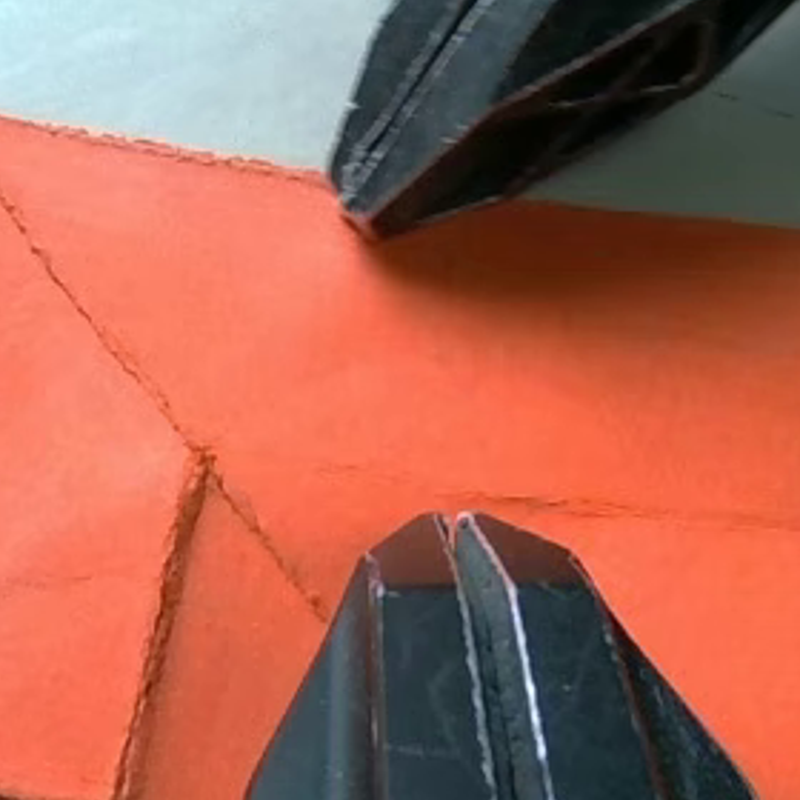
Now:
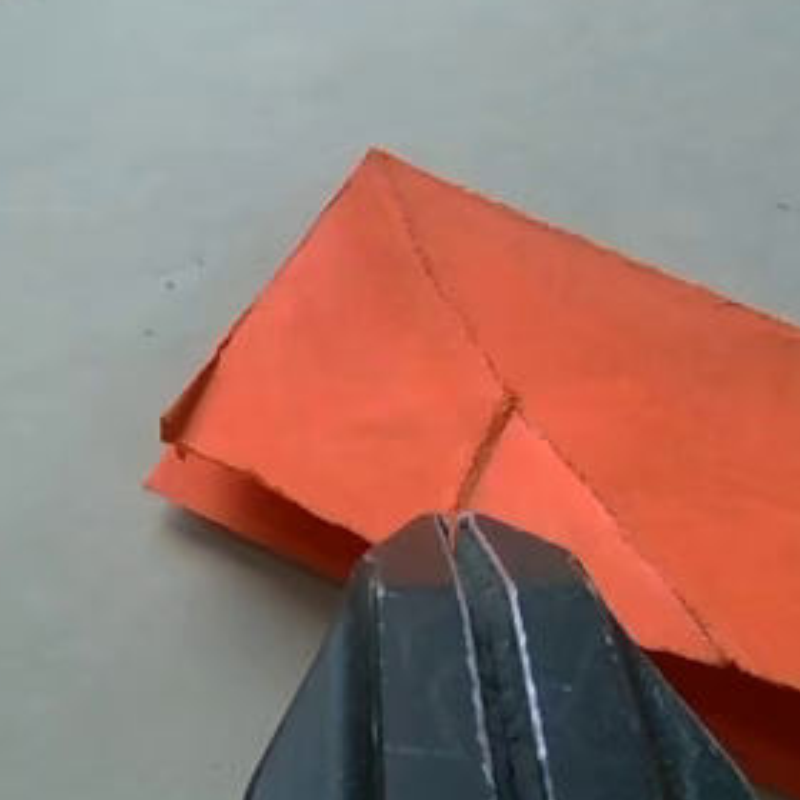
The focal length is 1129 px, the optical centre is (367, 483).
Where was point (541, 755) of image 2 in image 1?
on the gripper
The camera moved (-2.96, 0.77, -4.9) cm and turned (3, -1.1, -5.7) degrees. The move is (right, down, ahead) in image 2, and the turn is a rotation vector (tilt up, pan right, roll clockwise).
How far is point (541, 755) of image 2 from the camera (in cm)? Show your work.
Same point in image 1: it moves with the camera, so can't triangulate
Estimated depth ≈ 6.3 cm
